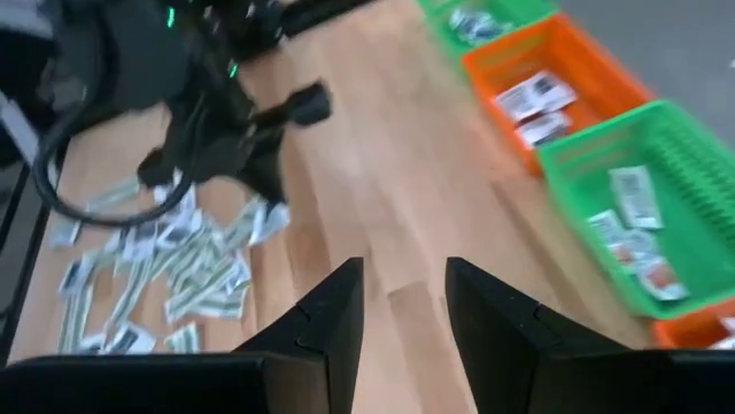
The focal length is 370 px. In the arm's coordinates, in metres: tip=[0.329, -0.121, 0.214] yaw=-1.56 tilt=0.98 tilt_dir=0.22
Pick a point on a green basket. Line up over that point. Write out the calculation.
Green basket: pixel (655, 138)
Going straight down, the gripper lands at: (472, 387)
Offset right in the picture ≈ 0.182 m
Offset up in the picture ≈ 0.180 m
Picture right, in the arm's axes = (cos(yaw), sin(yaw)) = (cos(-1.56), sin(-1.56)) = (0.011, -1.000)
Picture up, in the arm's axes = (-sin(yaw), cos(yaw)) = (1.000, 0.011)
Move = offset right * picture right + offset up * picture up = 0.182 * (0.011, -1.000) + 0.180 * (1.000, 0.011) = (0.182, -0.180) m
Target = tip + move = (0.329, -0.121) + (0.182, -0.180) = (0.511, -0.301) m
Distance to move = sqrt(0.182^2 + (-0.180)^2) = 0.256 m
Lined up to begin with (within 0.02 m)? 0.256 >= 0.02, so no
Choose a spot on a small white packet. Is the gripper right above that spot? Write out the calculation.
Small white packet: pixel (632, 184)
Going straight down, the gripper lands at: (472, 387)
Offset right in the picture ≈ 0.160 m
Offset up in the picture ≈ 0.152 m
Picture right, in the arm's axes = (cos(yaw), sin(yaw)) = (cos(-1.56), sin(-1.56)) = (0.011, -1.000)
Picture up, in the arm's axes = (-sin(yaw), cos(yaw)) = (1.000, 0.011)
Move = offset right * picture right + offset up * picture up = 0.160 * (0.011, -1.000) + 0.152 * (1.000, 0.011) = (0.154, -0.158) m
Target = tip + move = (0.329, -0.121) + (0.154, -0.158) = (0.483, -0.279) m
Distance to move = sqrt(0.154^2 + (-0.158)^2) = 0.221 m
Lined up (within 0.02 m)? 0.221 >= 0.02, so no
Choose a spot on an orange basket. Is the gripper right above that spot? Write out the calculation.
Orange basket: pixel (549, 46)
Going straight down, the gripper lands at: (472, 387)
Offset right in the picture ≈ 0.132 m
Offset up in the picture ≈ 0.328 m
Picture right, in the arm's axes = (cos(yaw), sin(yaw)) = (cos(-1.56), sin(-1.56)) = (0.011, -1.000)
Picture up, in the arm's axes = (-sin(yaw), cos(yaw)) = (1.000, 0.011)
Move = offset right * picture right + offset up * picture up = 0.132 * (0.011, -1.000) + 0.328 * (1.000, 0.011) = (0.329, -0.128) m
Target = tip + move = (0.329, -0.121) + (0.329, -0.128) = (0.658, -0.249) m
Distance to move = sqrt(0.329^2 + (-0.128)^2) = 0.353 m
Lined up (within 0.02 m)? 0.353 >= 0.02, so no
